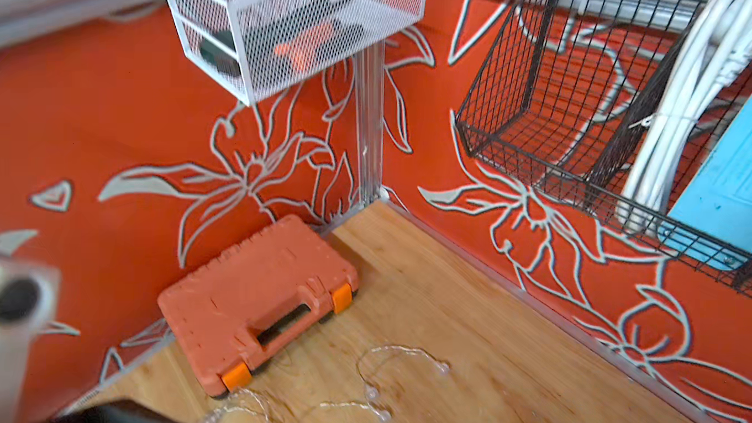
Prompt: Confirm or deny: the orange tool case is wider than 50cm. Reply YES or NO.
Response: NO

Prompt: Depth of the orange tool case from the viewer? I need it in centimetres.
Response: 55.2cm

